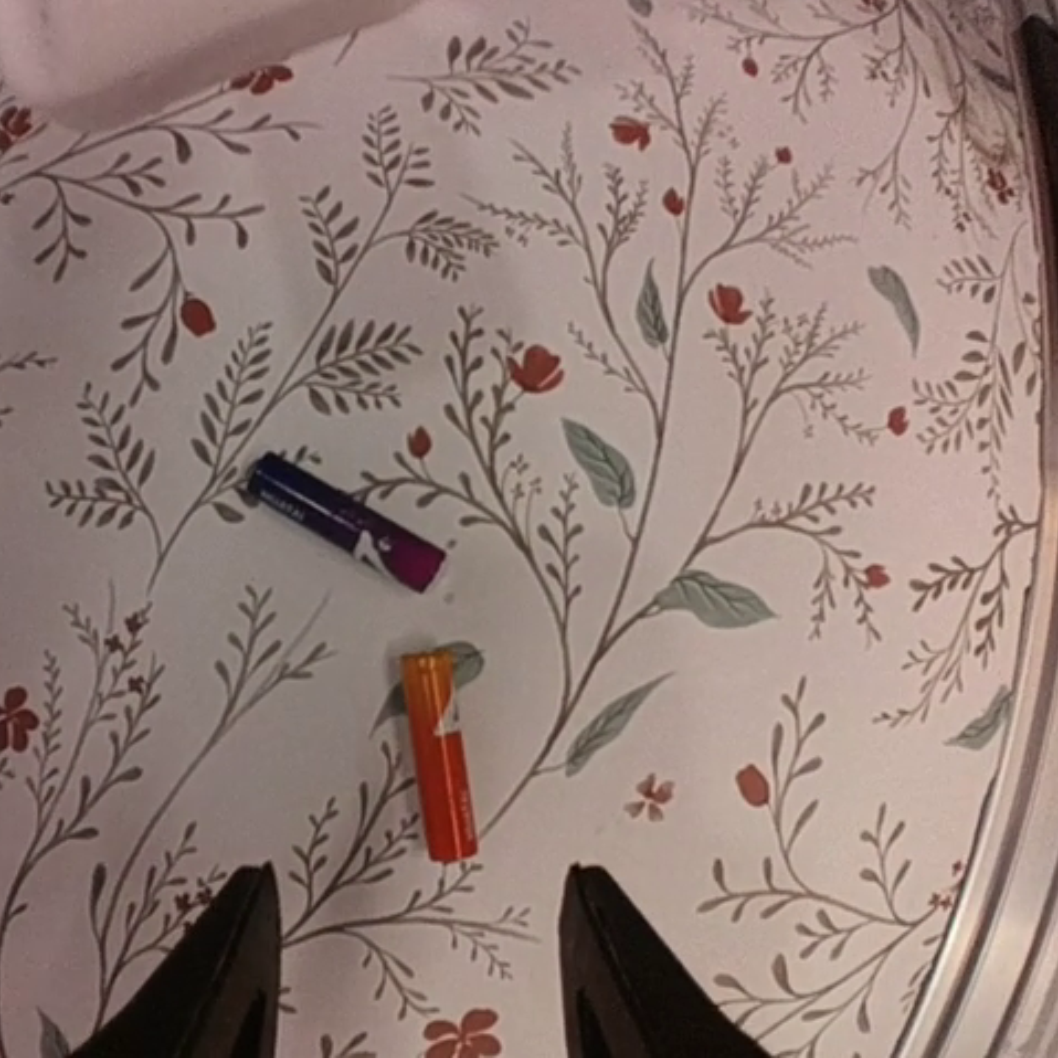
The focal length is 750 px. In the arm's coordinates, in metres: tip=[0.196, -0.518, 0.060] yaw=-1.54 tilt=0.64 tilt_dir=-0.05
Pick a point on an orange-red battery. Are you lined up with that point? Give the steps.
Orange-red battery: pixel (434, 714)
Going straight down, the gripper lands at: (404, 826)
Error right in the image ≈ 0.006 m
Error up in the image ≈ 0.024 m
Image right, in the arm's axes = (cos(yaw), sin(yaw)) = (cos(-1.54), sin(-1.54)) = (0.031, -1.000)
Image up, in the arm's axes = (-sin(yaw), cos(yaw)) = (1.000, 0.031)
Move = error right × image right + error up × image up = 0.006 × (0.031, -1.000) + 0.024 × (1.000, 0.031) = (0.024, -0.005) m
Goal = tip + move = (0.196, -0.518) + (0.024, -0.005) = (0.220, -0.523) m
Distance to move = √(0.024² + (-0.005)²) = 0.025 m
Lined up (within 0.02 m)? 0.025 ≥ 0.02, so no
